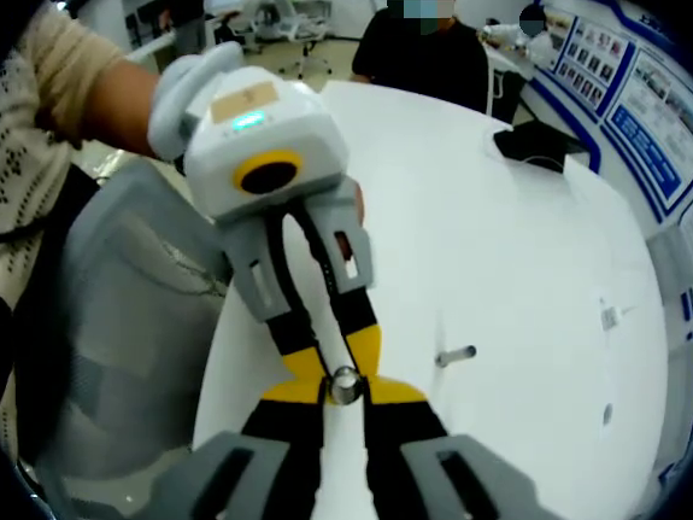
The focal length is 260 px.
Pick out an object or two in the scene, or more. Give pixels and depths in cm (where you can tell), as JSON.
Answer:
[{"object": "ring", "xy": [344, 384]}, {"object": "table", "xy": [438, 200], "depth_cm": 33.4}]

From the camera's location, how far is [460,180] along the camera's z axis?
0.36 metres

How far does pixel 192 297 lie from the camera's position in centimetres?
28.1

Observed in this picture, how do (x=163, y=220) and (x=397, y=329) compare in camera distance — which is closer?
(x=163, y=220)

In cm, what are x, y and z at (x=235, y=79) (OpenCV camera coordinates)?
(-4.6, -7.5, 7.8)

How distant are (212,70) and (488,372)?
33.3 cm

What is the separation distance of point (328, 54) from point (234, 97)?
363.8 cm

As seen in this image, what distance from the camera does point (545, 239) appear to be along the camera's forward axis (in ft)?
1.07

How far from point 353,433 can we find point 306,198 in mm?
204

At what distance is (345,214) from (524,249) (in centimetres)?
31.6

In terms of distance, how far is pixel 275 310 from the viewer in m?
0.13

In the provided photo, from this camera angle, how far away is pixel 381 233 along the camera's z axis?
0.30m

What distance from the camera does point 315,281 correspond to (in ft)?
0.86

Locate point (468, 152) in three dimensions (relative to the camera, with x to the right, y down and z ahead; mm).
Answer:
(228, -200, 406)

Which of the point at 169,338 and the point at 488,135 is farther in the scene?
the point at 488,135

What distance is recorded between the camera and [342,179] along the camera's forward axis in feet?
0.45

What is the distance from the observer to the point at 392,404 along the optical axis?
7.8 cm

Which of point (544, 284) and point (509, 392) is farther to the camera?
point (544, 284)
